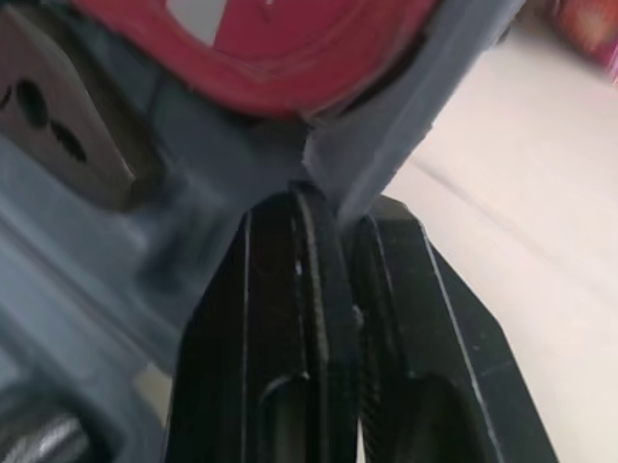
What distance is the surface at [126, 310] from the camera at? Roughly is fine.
roughly 4 in
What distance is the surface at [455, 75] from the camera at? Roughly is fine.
roughly 3 in
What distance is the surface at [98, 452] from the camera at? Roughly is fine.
roughly 4 in
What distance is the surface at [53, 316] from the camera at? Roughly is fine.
roughly 4 in
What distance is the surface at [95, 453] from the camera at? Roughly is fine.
roughly 4 in
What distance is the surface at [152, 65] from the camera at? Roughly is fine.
roughly 4 in
